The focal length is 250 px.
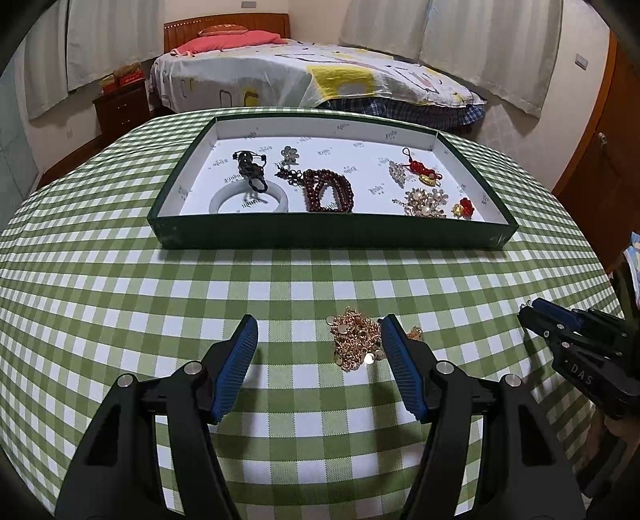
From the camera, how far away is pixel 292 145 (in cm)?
29.1

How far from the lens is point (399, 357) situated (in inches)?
3.55

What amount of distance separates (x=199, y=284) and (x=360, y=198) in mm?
162

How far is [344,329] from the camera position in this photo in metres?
0.141

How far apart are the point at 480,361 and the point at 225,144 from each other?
0.359 m

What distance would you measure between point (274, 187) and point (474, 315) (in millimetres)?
202

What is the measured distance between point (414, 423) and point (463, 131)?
6.006 ft

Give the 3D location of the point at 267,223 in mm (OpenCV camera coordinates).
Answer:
(-35, -23, 161)

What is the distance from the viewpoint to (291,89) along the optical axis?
0.465m

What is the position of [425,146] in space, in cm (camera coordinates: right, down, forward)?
(16.4, -17.3, 32.9)

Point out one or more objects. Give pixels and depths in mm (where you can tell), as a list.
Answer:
- white bangle (249, 199)
- bed (320, 83): 450 mm
- dark green tray (332, 236): 178 mm

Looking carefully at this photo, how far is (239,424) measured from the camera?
10.6cm

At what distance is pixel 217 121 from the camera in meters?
0.277

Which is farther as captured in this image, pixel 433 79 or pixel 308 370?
pixel 433 79

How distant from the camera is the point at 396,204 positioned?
23.2 centimetres

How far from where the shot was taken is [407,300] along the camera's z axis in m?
0.166

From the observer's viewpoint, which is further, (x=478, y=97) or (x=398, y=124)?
(x=478, y=97)

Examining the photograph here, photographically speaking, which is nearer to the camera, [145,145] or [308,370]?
[308,370]
